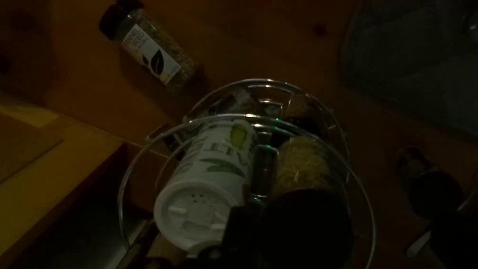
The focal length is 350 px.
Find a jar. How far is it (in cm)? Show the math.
Pixel: (128, 28)
Endpoints: (135, 59), (161, 29)
Size in pixels = √((161 − 135)² + (59 − 29)²) = 40 px
Physical size ≈ 3.8 cm
Distance from the camera = focal length × physical size / size in pixels = 350 × 3.8 / 40 = 33.2 cm
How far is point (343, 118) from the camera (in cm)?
38.2
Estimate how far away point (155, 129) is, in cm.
40.0
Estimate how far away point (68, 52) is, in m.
0.366
